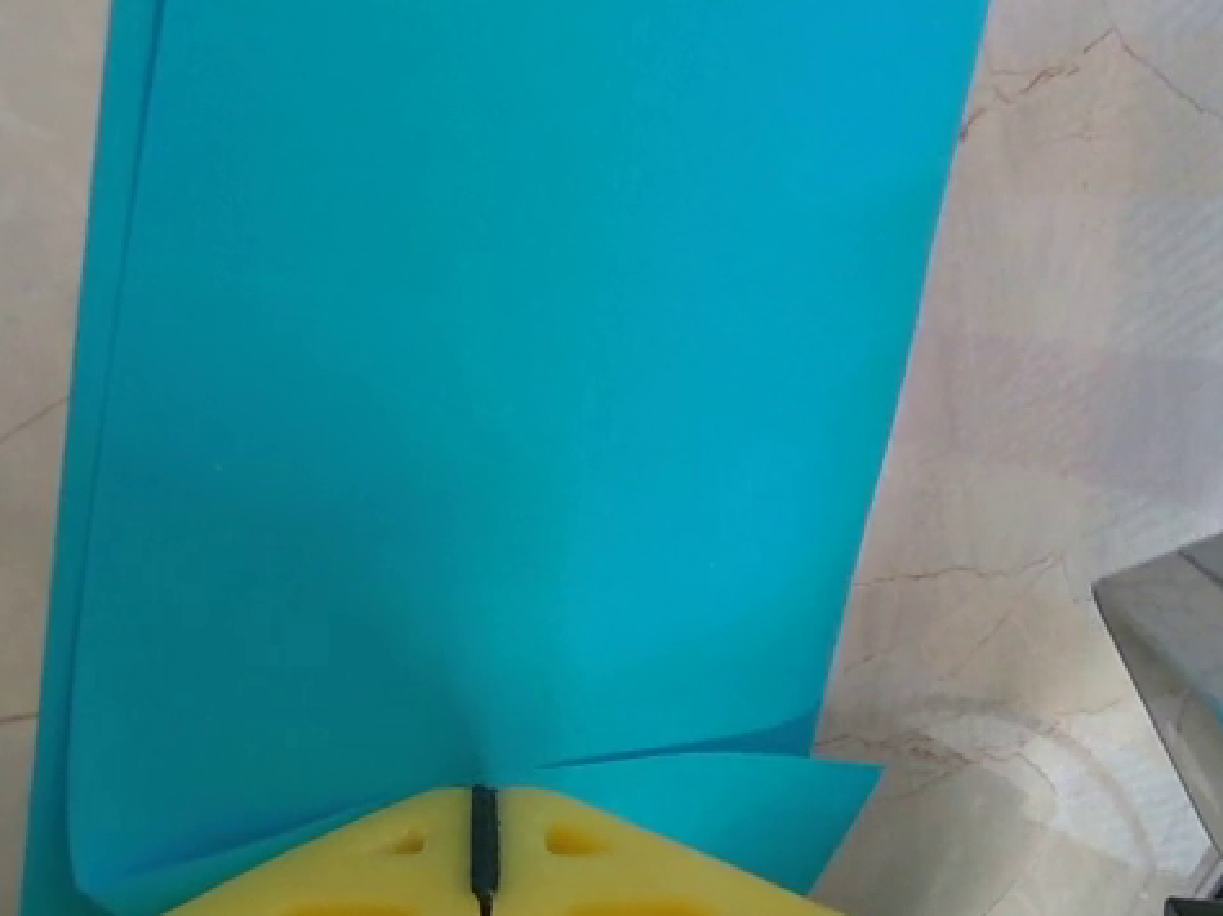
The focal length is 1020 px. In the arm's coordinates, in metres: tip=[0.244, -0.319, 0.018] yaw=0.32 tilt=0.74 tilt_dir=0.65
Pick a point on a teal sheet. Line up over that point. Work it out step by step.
Teal sheet: at (525, 161)
Spot straight below the gripper: (467, 833)
Error right in the image ≈ 0.005 m
Error up in the image ≈ 0.060 m
Image right, in the arm's axes = (cos(yaw), sin(yaw)) = (cos(0.32), sin(0.32)) = (0.949, 0.315)
Image up, in the arm's axes = (-sin(yaw), cos(yaw)) = (-0.315, 0.949)
Move = error right × image right + error up × image up = 0.005 × (0.949, 0.315) + 0.060 × (-0.315, 0.949) = (-0.014, 0.059) m
Goal = tip + move = (0.244, -0.319) + (-0.014, 0.059) = (0.230, -0.260) m
Length of the move = √((-0.014)² + 0.059²) = 0.061 m
Lined up before the move (within 0.02 m)? 0.061 ≥ 0.02, so no
